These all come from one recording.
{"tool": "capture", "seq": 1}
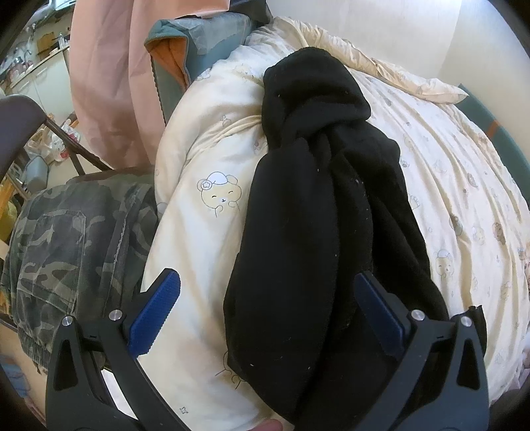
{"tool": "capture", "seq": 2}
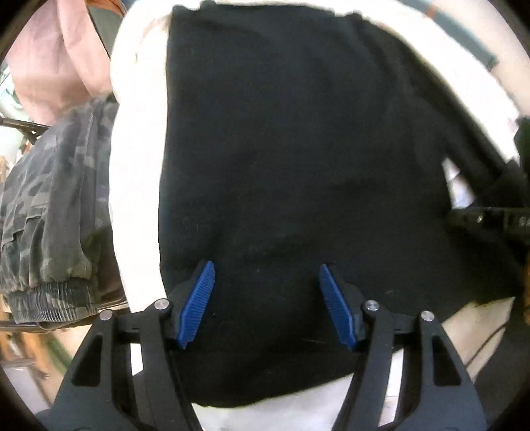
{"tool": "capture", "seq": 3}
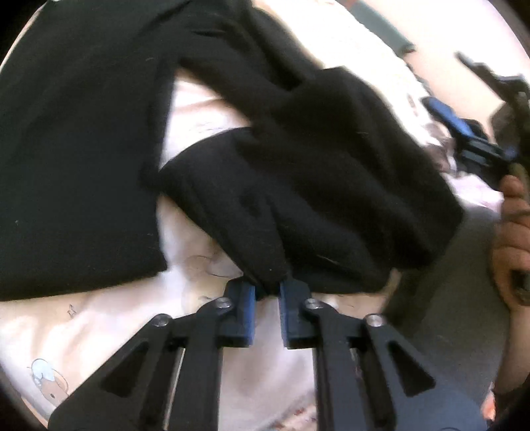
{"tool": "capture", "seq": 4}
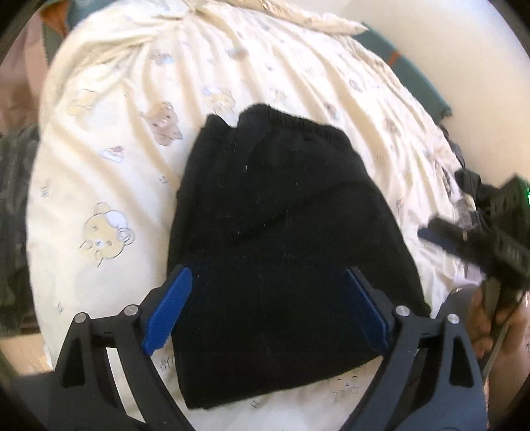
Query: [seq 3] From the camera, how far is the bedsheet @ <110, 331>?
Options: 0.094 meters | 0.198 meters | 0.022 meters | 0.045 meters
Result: 0.094 meters
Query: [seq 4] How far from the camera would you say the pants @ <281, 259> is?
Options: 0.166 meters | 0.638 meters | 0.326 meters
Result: 0.166 meters
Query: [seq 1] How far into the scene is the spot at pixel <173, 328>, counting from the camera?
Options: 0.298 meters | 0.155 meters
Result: 0.155 meters
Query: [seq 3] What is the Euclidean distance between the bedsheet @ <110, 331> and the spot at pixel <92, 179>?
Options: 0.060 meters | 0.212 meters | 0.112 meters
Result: 0.112 meters
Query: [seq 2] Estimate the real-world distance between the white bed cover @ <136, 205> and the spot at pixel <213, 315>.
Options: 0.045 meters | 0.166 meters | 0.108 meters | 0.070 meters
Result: 0.108 meters
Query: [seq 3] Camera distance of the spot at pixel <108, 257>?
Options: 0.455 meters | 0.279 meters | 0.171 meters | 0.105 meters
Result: 0.105 meters
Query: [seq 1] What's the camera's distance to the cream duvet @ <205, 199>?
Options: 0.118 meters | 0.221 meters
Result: 0.221 meters
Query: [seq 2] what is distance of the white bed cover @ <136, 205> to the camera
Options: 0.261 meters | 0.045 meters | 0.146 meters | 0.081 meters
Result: 0.146 meters
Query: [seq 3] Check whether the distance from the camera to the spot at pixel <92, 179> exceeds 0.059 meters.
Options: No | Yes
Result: Yes
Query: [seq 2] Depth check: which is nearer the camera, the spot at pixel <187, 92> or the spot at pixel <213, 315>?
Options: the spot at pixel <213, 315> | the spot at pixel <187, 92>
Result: the spot at pixel <213, 315>
